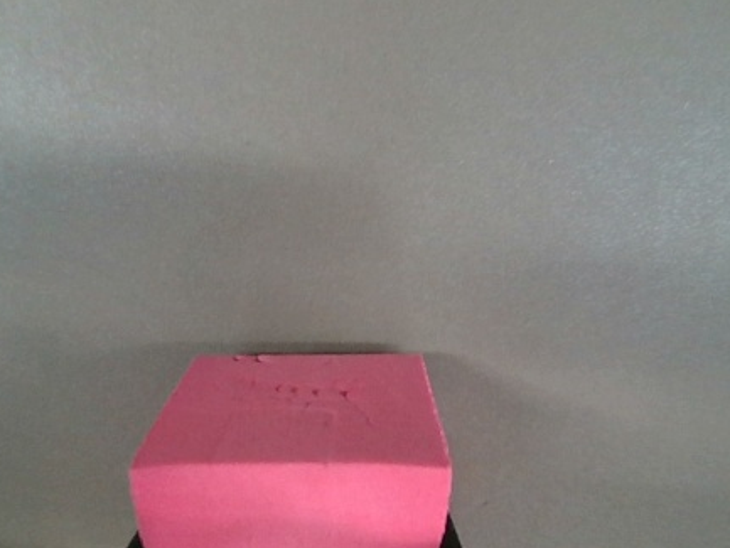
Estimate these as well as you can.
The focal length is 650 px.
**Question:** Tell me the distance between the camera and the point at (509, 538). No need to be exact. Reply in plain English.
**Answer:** The estimated depth of the point at (509, 538) from the camera is 20 cm.

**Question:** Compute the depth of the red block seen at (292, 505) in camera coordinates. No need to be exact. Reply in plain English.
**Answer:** In this image, the depth of the red block seen at (292, 505) is roughly 12 cm.

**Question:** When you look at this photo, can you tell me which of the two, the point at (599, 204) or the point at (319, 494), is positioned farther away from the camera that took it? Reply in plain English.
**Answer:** Between the point at (599, 204) and the point at (319, 494), the one lying at greater depth is the point at (599, 204).

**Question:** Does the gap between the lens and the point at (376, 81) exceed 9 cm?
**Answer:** yes

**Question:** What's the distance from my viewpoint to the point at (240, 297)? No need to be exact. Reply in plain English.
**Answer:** The point at (240, 297) appears at a camera distance of 19 cm.

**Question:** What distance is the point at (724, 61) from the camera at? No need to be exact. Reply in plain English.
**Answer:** The estimated depth of the point at (724, 61) from the camera is 18 cm.

